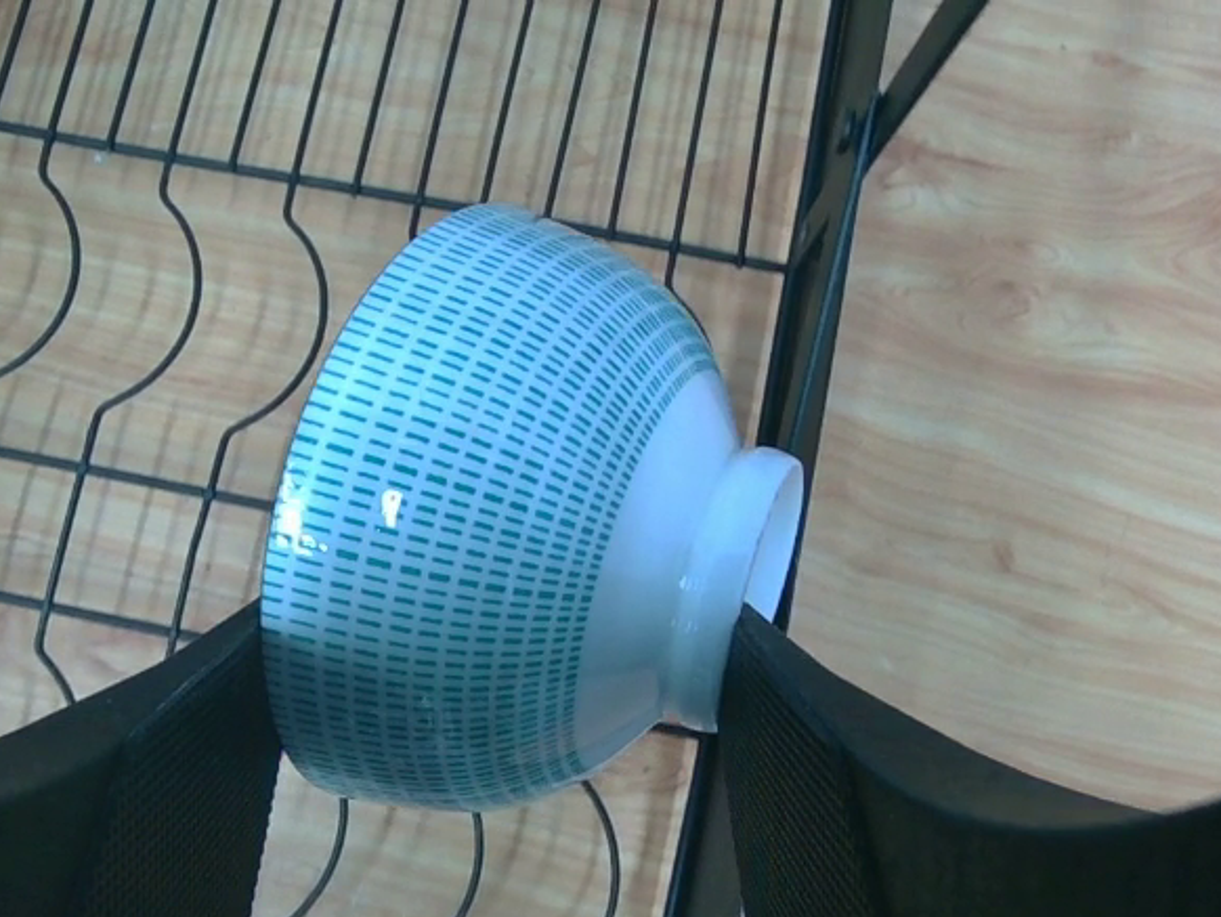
Q1. How wide is the blue-patterned bowl, for grasping purposes?
A1. around 2.6 in

Q2. The blue-patterned bowl — depth?
A2. around 4.7 in

